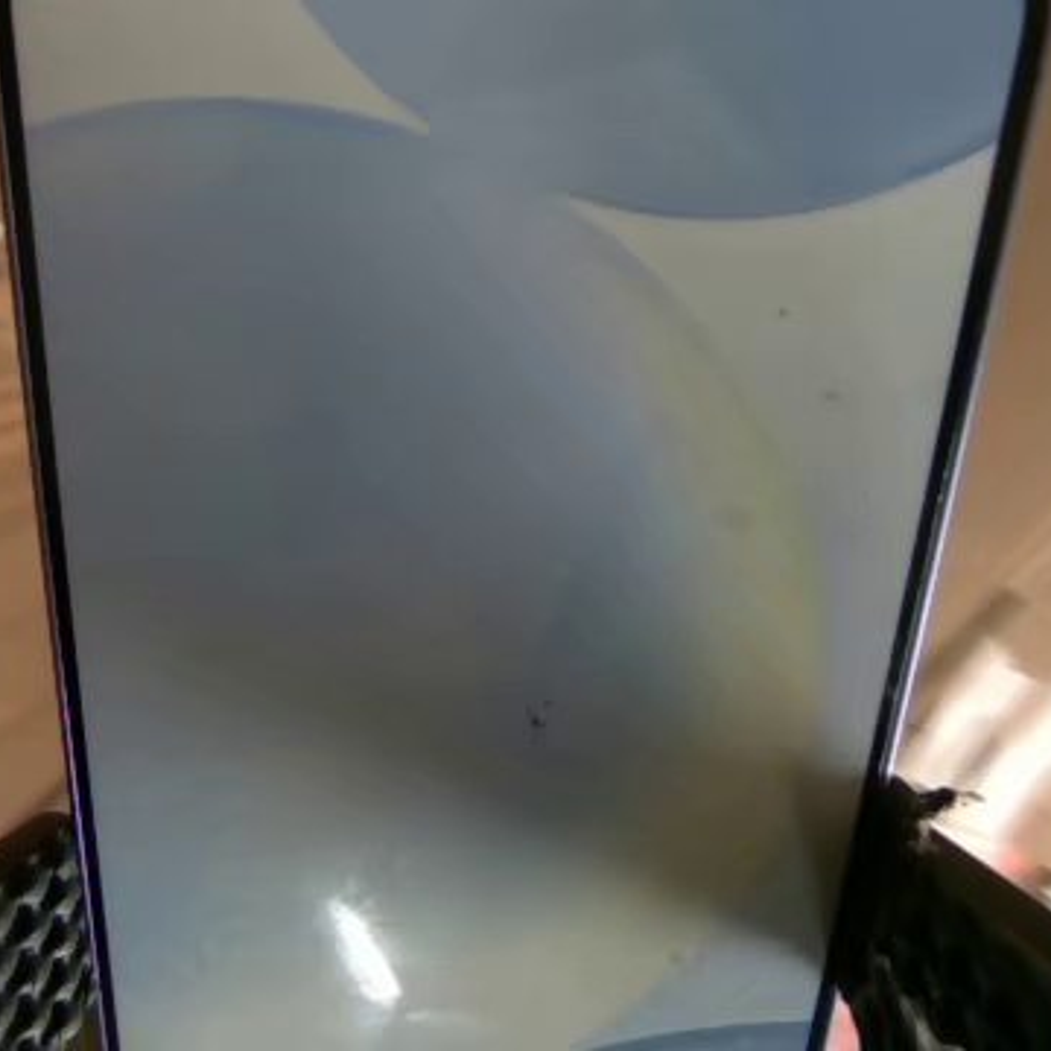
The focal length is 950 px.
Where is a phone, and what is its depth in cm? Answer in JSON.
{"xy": [503, 278], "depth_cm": 6.6}
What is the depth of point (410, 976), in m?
0.091
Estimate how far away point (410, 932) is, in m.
0.089
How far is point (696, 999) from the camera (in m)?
0.093
